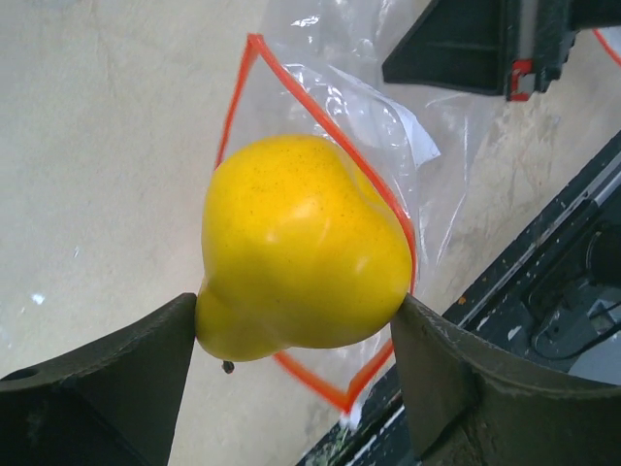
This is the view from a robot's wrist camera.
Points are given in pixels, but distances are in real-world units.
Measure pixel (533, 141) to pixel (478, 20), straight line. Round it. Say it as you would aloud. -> Twenty-one centimetres
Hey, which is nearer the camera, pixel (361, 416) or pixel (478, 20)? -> Pixel (478, 20)
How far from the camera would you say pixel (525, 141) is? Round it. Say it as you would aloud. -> Thirty-five centimetres
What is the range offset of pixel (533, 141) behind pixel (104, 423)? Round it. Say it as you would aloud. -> Twenty-seven centimetres
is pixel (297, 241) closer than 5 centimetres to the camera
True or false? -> False
